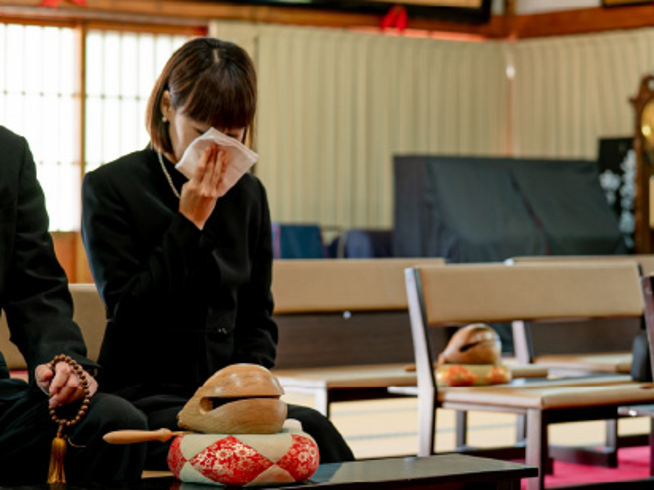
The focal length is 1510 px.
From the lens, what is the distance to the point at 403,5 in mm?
12246

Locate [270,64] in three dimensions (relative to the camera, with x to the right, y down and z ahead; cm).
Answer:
(-43, -139, 1167)

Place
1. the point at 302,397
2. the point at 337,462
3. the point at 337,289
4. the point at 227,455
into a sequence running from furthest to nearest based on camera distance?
1. the point at 302,397
2. the point at 337,289
3. the point at 337,462
4. the point at 227,455

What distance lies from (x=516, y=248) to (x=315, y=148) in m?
2.08

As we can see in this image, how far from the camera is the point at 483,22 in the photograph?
41.9 ft

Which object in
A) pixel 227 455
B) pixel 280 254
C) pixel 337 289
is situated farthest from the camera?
pixel 280 254

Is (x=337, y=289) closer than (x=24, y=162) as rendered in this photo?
No

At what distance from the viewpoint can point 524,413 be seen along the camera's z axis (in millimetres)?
4724

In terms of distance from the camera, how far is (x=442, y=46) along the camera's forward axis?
12.5 m

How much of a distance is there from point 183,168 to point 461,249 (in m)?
7.35

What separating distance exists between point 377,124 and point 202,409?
9.72 meters

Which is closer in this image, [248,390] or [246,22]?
[248,390]

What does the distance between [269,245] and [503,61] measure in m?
9.69

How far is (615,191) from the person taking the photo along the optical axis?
11848mm

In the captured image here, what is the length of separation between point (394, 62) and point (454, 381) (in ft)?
24.6

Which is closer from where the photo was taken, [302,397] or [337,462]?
[337,462]

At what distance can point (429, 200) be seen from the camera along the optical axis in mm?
10651

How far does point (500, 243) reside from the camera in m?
10.6

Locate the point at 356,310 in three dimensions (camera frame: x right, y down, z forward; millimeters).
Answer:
(111, 245, 5690)

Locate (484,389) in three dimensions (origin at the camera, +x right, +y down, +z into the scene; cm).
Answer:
(51, 47, 489)

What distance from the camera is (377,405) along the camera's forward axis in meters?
8.64

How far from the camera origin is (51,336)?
2.87 metres

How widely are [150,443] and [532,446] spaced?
1968mm
